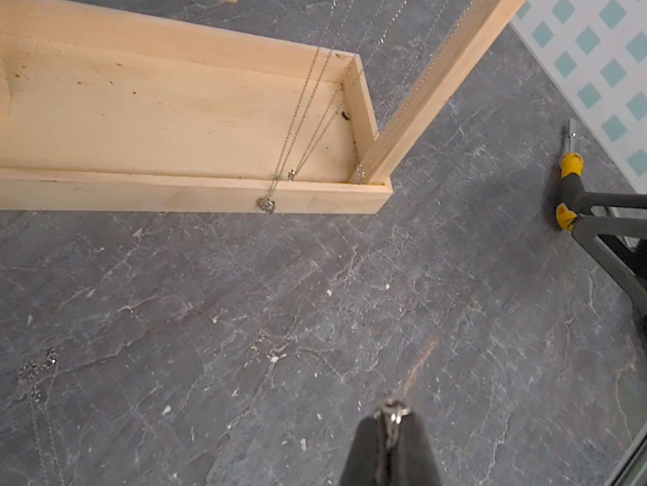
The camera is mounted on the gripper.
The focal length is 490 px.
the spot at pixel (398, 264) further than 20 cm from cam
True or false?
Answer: True.
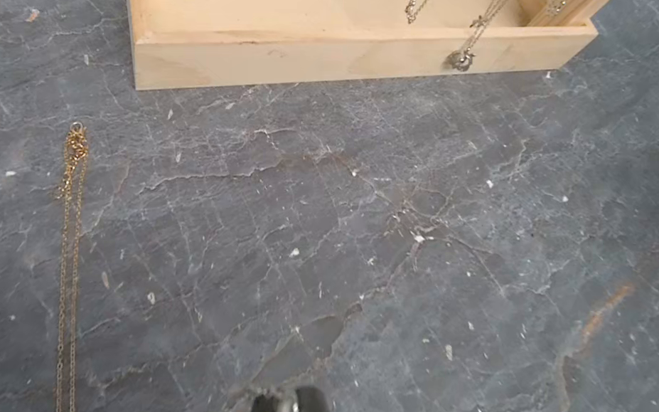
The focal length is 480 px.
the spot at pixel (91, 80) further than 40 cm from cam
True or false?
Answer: False.
